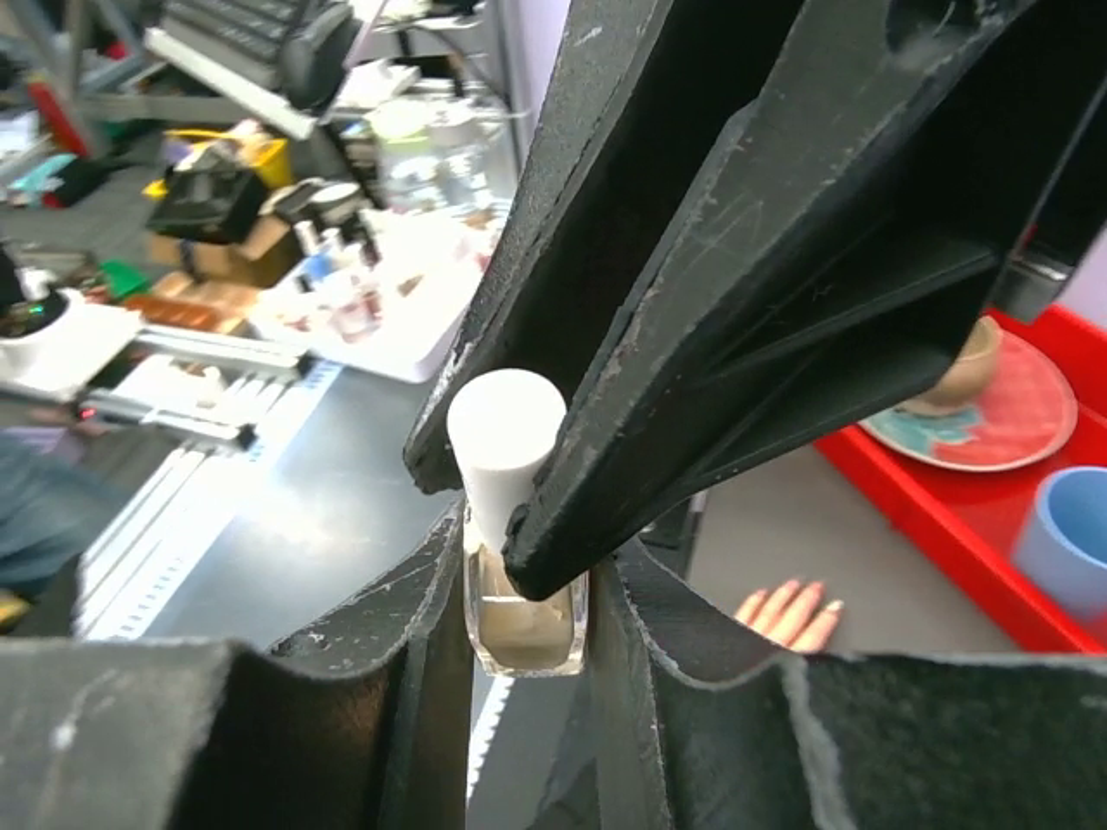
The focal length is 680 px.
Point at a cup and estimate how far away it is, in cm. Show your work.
Pixel: (1064, 545)
Edges: (1060, 471), (1060, 602)
Size in pixels = 602 - 471 = 131 px
Physical size: about 9.4 cm
Distance from the camera = focal length * physical size / size in pixels = 680 * 9.4 / 131 = 48.8 cm
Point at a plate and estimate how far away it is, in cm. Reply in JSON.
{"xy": [990, 421], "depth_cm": 66.4}
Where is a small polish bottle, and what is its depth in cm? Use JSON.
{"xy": [526, 618], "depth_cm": 11.0}
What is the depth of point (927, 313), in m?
0.102
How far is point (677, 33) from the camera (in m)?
0.076
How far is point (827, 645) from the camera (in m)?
0.552
